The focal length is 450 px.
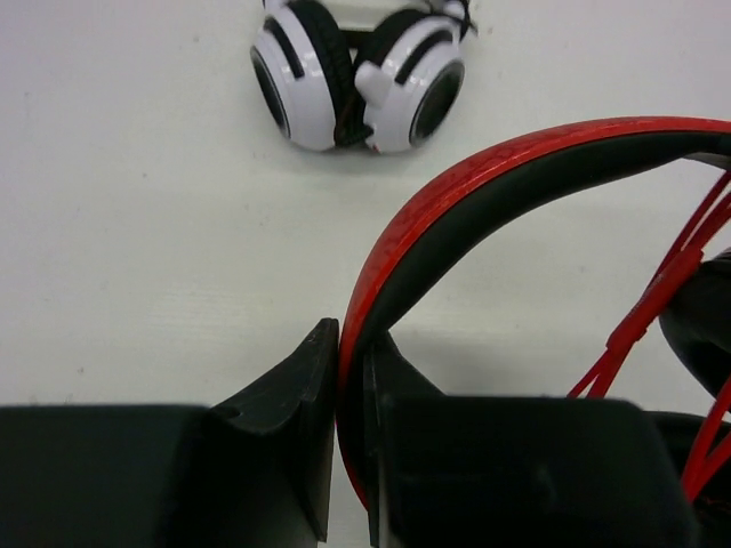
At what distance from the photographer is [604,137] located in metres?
0.101

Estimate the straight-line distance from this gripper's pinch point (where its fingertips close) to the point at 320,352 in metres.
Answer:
0.039

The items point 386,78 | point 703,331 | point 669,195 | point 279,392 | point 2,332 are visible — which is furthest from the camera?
point 669,195

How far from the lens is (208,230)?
342 millimetres

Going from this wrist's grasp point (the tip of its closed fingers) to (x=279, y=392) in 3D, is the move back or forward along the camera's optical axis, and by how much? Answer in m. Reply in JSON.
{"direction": "back", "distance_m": 0.063}

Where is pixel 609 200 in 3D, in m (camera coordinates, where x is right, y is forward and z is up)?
(0.199, 0.366, 0.066)

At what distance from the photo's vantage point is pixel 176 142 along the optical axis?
35.7 centimetres

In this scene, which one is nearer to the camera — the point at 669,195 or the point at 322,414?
the point at 322,414

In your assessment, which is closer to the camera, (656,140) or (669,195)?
(656,140)

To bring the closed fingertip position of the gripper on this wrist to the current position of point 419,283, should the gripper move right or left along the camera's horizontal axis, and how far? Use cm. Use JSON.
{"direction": "right", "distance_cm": 1.8}

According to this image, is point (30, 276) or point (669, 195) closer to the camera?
point (30, 276)

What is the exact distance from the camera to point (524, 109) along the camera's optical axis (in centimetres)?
38.2

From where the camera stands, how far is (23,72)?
36.3cm

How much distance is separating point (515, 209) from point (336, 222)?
253 millimetres

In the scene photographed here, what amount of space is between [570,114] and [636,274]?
14.8cm

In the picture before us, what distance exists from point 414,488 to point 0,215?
42.0cm

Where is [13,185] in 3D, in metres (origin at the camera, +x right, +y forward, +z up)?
(-0.275, 0.341, 0.073)

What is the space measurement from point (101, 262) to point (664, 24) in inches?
20.98

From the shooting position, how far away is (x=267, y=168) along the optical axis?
0.356 m

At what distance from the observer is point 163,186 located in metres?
0.348

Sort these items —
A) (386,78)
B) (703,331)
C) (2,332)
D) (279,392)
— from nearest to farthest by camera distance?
(279,392), (703,331), (386,78), (2,332)

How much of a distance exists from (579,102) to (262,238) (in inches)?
11.69

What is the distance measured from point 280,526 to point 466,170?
0.084m

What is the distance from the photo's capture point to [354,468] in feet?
0.406

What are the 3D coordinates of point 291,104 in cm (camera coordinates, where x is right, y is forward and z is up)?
(-5.0, 28.8, 11.4)

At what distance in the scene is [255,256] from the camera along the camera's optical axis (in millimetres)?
339

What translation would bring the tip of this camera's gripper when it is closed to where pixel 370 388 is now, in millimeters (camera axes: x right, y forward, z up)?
(6, -61, -5)
